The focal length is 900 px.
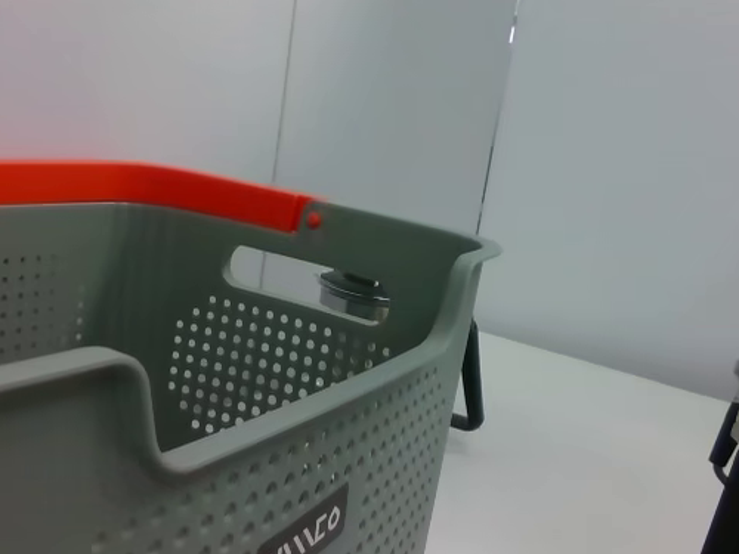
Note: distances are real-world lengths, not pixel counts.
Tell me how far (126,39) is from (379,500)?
12.89 inches

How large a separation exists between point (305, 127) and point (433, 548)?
34.8cm

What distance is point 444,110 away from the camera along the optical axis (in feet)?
2.974

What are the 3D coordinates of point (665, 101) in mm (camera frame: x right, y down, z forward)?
(305, -181, 930)

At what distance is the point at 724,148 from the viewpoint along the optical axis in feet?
2.999

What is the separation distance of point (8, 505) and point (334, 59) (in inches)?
22.69

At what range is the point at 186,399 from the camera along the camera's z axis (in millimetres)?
561

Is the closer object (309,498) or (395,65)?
(309,498)

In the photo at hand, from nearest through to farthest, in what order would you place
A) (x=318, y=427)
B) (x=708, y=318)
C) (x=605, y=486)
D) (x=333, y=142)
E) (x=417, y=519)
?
1. (x=318, y=427)
2. (x=417, y=519)
3. (x=605, y=486)
4. (x=333, y=142)
5. (x=708, y=318)

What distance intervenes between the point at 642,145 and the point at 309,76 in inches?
16.21

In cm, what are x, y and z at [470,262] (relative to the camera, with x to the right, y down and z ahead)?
(4.4, -0.7, 39.5)

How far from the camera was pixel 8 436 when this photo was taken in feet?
0.639

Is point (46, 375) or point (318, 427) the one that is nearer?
point (46, 375)

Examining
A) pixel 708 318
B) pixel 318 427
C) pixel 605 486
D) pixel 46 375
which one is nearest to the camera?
pixel 46 375

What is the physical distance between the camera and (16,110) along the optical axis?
49.1 cm

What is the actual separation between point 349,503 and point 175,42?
1.153 feet

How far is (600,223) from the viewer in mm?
978

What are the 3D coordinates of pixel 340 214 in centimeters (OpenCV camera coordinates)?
(-1.6, -3.5, 50.7)

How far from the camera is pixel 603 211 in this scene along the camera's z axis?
0.975 metres

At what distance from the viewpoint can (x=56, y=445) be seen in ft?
0.680

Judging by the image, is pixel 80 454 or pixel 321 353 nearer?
pixel 80 454

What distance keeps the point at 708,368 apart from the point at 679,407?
4.47 inches

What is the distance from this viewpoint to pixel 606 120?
0.958 m
